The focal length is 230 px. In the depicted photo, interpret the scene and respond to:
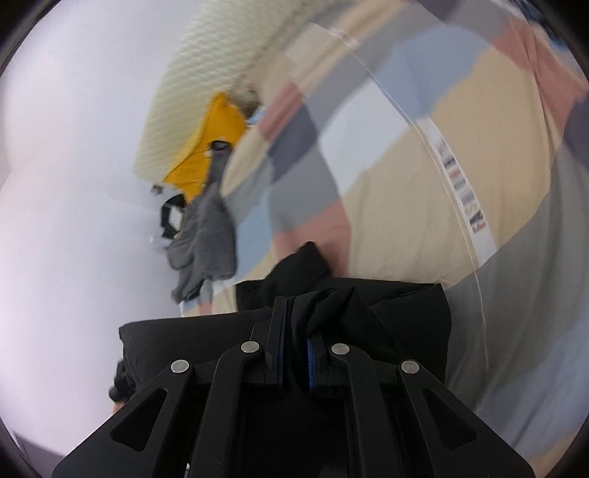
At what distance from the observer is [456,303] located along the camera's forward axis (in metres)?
0.187

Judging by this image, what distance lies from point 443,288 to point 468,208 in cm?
9.5

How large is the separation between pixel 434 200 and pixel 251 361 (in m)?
0.266

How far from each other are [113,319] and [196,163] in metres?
1.138

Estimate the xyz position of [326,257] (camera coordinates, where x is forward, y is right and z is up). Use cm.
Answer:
(38.0, 5.9, -2.4)

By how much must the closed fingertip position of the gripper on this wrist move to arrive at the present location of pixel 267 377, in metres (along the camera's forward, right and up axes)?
(-0.065, -0.009, -0.007)

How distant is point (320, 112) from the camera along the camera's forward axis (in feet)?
1.425

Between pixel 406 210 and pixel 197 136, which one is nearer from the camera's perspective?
pixel 406 210

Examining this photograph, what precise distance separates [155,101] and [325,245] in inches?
42.20

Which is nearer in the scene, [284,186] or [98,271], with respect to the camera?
[284,186]

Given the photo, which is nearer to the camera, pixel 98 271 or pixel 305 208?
pixel 305 208

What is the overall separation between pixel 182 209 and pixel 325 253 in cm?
132.9

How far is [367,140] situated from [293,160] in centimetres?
20.7

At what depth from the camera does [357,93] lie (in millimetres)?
353

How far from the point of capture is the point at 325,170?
0.414 m

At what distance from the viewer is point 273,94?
0.624 metres

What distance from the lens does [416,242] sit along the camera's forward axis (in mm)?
243

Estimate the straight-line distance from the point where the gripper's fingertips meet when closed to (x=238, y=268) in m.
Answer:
0.521

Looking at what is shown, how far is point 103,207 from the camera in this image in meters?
1.315

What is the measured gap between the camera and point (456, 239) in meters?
0.201

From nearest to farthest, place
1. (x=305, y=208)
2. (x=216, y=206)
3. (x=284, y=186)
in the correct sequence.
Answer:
(x=305, y=208)
(x=284, y=186)
(x=216, y=206)

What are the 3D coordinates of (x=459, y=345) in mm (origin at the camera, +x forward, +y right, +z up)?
(170, 176, -106)

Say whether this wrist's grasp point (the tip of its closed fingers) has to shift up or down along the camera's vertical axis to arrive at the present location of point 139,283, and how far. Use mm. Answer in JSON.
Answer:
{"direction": "down", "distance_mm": 246}

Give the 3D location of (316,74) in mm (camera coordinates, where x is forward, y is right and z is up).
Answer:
(462, 65, 439)

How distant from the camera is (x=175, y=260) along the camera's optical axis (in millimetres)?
902

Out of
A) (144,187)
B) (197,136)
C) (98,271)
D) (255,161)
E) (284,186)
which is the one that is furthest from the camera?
(144,187)

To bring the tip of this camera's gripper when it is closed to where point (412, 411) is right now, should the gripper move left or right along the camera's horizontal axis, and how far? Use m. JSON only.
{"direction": "right", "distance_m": 0.033}
